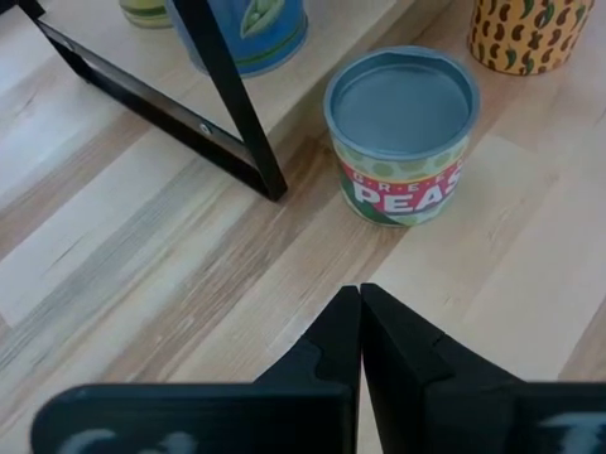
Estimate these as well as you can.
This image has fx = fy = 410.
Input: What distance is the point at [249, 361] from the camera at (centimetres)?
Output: 18.8 centimeters
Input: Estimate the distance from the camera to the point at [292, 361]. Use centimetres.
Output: 6.5 centimeters
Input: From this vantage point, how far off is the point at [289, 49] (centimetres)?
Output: 20.7 centimeters
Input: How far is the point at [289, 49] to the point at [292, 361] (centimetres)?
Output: 18.0 centimeters
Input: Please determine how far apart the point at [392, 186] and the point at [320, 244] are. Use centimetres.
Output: 5.3 centimeters
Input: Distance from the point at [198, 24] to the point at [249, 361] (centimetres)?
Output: 13.9 centimeters
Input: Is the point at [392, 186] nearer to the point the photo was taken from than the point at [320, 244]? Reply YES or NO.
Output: YES
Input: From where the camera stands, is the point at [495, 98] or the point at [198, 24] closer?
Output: The point at [198, 24]
